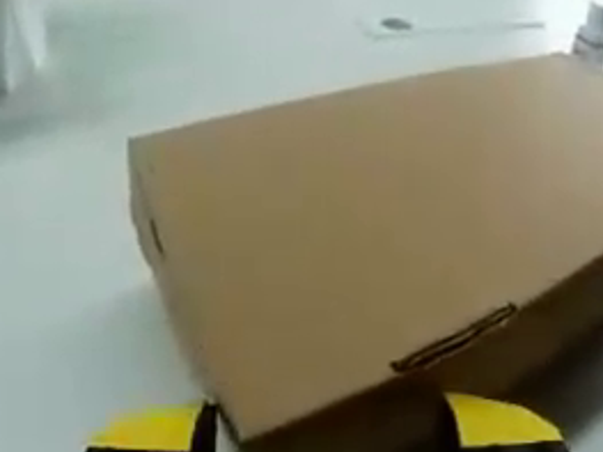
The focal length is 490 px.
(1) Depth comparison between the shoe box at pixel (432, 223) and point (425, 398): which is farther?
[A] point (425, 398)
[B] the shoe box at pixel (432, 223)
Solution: [B]
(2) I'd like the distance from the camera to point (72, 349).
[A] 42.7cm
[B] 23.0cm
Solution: [B]
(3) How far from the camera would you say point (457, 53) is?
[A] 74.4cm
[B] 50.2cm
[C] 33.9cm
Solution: [B]
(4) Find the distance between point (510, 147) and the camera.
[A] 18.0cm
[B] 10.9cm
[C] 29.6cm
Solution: [A]
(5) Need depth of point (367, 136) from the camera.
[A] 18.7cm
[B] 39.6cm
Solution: [A]
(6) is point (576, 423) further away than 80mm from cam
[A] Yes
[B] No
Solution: [A]
